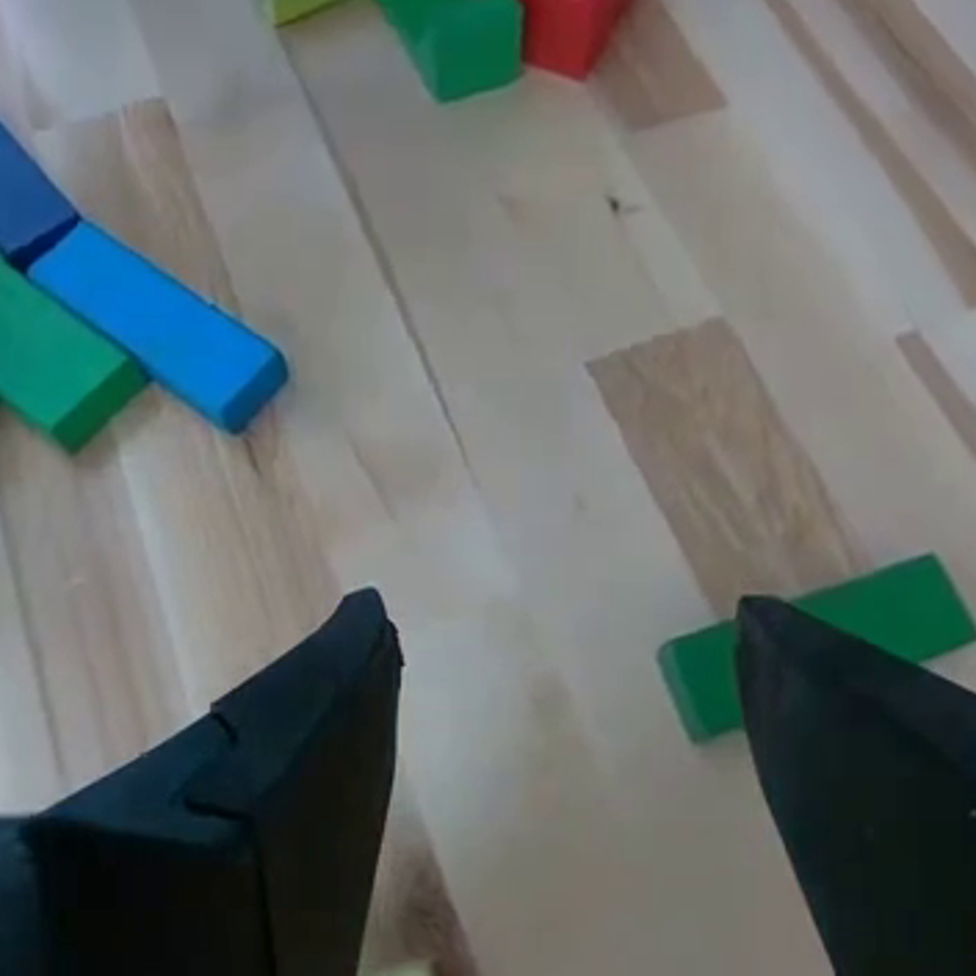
- Measure the width of the blue bar block at (208, 358) from the image. Roughly is fine. Reply in plain English.
- 24 mm wide.
